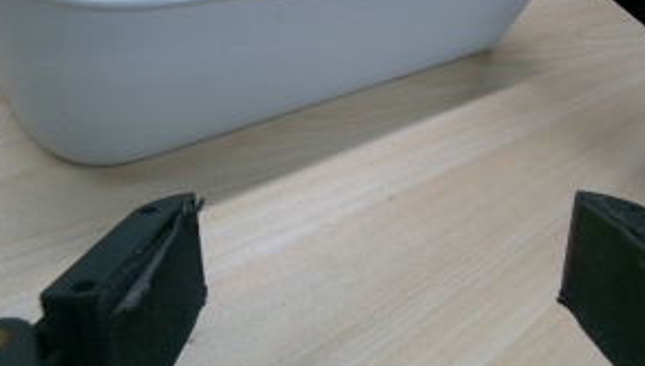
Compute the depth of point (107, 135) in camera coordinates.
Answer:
17.2 cm
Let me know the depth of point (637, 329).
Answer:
7.4 cm
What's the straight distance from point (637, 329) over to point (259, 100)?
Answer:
16.2 cm
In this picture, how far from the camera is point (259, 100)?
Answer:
20.5 cm
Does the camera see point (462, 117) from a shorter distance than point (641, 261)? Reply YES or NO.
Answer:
NO
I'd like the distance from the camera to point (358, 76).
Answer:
24.1 cm
